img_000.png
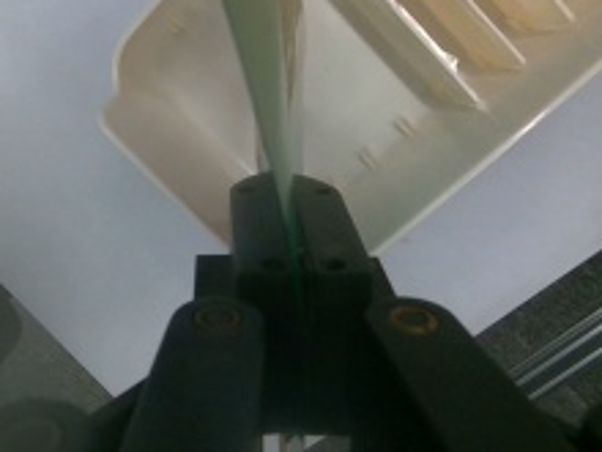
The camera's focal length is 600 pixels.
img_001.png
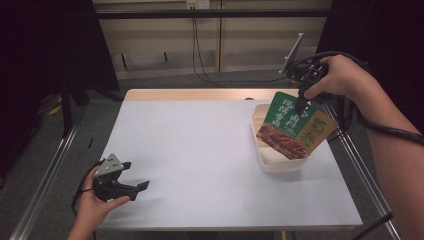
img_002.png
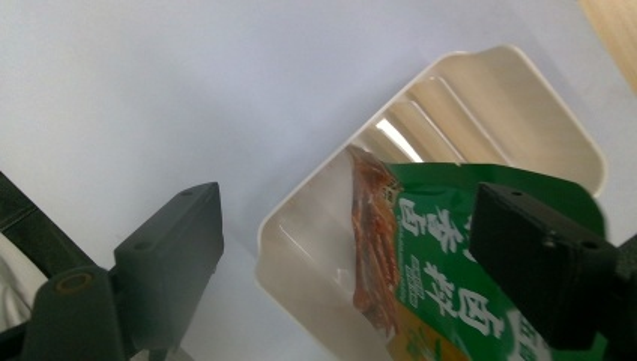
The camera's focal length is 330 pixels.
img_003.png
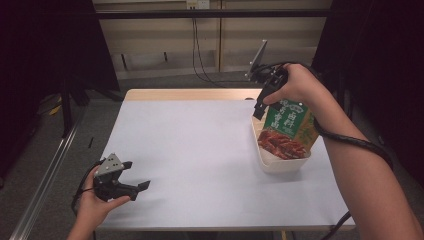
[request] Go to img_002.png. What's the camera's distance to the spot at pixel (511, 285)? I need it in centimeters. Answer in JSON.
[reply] {"estimate_cm": 8.1}
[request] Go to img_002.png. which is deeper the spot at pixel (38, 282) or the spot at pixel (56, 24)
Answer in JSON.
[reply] {"estimate": "spot at pixel (38, 282)"}
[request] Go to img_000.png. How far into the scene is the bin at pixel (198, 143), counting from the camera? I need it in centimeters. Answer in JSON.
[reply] {"estimate_cm": 31.9}
